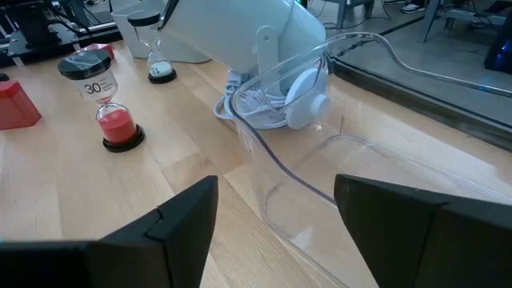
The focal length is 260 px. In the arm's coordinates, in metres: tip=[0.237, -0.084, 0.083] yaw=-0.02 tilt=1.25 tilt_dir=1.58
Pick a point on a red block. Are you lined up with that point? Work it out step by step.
Red block: at (20, 115)
Spot straight below the gripper: below the image
Error right in the image ≈ -0.323 m
Error up in the image ≈ 0.210 m
Image right, in the arm's axes = (cos(yaw), sin(yaw)) = (cos(-0.02), sin(-0.02)) = (1.000, -0.020)
Image up, in the arm's axes = (-sin(yaw), cos(yaw)) = (0.020, 1.000)
Move = error right × image right + error up × image up = -0.323 × (1.000, -0.020) + 0.210 × (0.020, 1.000) = (-0.319, 0.216) m
Target = tip + move = (0.237, -0.084) + (-0.319, 0.216) = (-0.082, 0.132) m
Distance to move = √((-0.319)² + 0.216²) = 0.385 m
Lined up (within 0.02 m)? 0.385 ≥ 0.02, so no
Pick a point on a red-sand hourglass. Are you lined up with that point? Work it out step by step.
Red-sand hourglass: at (84, 66)
Spot straight below the gripper: below the image
Error right in the image ≈ -0.167 m
Error up in the image ≈ 0.154 m
Image right, in the arm's axes = (cos(yaw), sin(yaw)) = (cos(-0.02), sin(-0.02)) = (1.000, -0.020)
Image up, in the arm's axes = (-sin(yaw), cos(yaw)) = (0.020, 1.000)
Move = error right × image right + error up × image up = -0.167 × (1.000, -0.020) + 0.154 × (0.020, 1.000) = (-0.164, 0.157) m
Target = tip + move = (0.237, -0.084) + (-0.164, 0.157) = (0.073, 0.073) m
Distance to move = √((-0.164)² + 0.157²) = 0.227 m
Lined up (within 0.02 m)? 0.227 ≥ 0.02, so no
